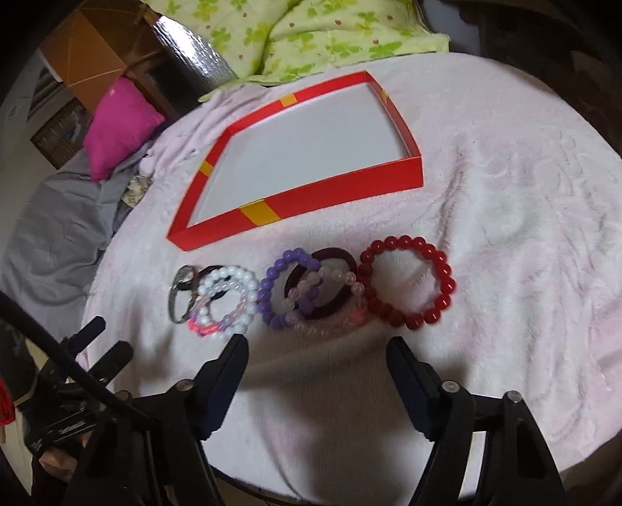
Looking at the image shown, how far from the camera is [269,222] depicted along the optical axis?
0.211 metres

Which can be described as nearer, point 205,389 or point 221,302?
point 205,389

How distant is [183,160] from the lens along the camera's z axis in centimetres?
55.4

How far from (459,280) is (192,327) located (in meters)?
0.205

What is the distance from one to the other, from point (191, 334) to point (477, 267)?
238 mm

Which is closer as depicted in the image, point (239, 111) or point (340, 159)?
point (340, 159)

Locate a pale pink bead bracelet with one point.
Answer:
(331, 311)

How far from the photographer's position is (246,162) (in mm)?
292

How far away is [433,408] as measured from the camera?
65 mm

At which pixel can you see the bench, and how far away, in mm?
(505, 195), 136 mm

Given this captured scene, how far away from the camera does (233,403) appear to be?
150 millimetres

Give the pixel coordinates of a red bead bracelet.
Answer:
[406,282]

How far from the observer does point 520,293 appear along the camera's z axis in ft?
0.348

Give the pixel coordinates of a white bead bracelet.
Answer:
(229, 302)

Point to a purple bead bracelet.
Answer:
[272, 296]

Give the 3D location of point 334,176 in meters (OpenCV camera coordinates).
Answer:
(0.014, -0.072, 0.165)

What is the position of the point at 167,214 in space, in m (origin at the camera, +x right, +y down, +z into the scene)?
(-0.259, -0.105, 0.351)

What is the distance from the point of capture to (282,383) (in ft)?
0.469

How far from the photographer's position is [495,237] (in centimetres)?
12.6

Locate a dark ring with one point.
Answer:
(334,284)

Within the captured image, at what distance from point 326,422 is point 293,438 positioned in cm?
2.6

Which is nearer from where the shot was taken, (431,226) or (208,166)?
(431,226)

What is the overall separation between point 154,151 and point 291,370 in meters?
0.809
